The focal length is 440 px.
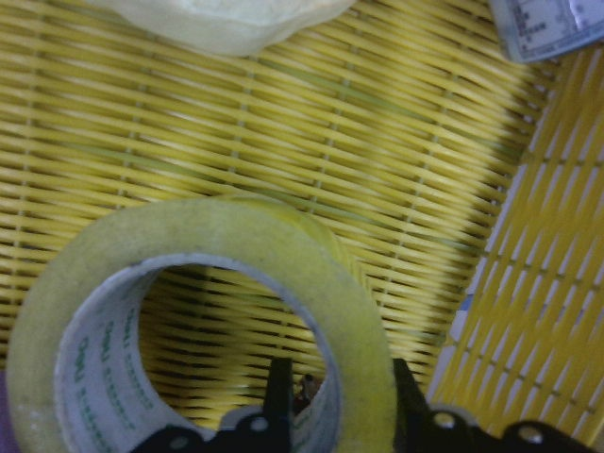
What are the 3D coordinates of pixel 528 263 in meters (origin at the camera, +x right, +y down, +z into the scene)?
(0.091, 0.014, 0.176)

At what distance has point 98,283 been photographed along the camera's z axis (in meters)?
0.113

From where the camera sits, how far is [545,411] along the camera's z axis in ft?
0.541

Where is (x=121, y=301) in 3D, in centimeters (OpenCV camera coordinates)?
(-5.9, 2.4, 14.3)

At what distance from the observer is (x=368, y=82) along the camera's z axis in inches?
6.37

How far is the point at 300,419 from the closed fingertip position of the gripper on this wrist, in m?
0.019

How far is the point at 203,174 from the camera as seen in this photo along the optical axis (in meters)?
0.164

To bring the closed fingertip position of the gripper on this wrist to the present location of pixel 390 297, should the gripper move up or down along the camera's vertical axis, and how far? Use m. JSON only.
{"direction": "up", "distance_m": 0.027}

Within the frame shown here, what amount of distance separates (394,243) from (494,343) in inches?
2.41

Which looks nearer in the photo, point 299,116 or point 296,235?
point 296,235

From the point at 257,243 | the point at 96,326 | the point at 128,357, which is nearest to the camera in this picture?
the point at 257,243

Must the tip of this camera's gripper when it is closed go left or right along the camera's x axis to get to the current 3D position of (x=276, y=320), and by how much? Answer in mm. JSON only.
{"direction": "left", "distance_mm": 24}

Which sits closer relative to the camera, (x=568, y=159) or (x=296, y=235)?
(x=296, y=235)

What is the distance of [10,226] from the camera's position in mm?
160

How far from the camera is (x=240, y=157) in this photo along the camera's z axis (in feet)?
0.540

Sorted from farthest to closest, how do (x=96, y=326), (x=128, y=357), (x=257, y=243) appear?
(x=128, y=357) → (x=96, y=326) → (x=257, y=243)

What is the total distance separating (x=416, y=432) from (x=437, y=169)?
0.341 feet

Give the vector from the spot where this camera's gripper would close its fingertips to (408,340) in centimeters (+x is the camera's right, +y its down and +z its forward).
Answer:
(3.6, -0.7, 3.9)

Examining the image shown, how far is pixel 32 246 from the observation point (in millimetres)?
164

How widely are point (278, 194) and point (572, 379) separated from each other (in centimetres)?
12.7

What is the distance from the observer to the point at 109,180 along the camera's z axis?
160 mm

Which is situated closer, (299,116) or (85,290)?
(85,290)

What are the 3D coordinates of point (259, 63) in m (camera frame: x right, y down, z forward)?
(-0.016, -0.058, 0.154)

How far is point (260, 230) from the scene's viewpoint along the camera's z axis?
0.366 feet

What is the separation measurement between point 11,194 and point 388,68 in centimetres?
14.5

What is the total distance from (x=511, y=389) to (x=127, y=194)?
0.170 m

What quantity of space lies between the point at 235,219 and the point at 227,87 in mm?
66
